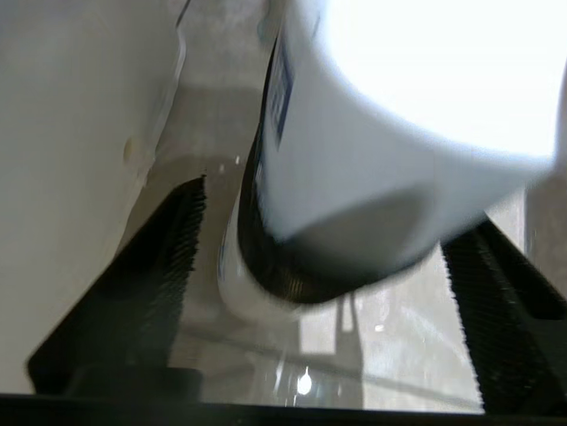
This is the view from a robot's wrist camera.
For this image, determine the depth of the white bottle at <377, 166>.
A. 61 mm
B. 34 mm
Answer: A
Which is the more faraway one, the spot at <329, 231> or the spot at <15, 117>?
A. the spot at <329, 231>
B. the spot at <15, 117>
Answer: B
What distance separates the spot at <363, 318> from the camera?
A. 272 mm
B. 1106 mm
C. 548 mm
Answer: A
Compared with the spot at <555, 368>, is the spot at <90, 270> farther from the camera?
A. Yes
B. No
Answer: A
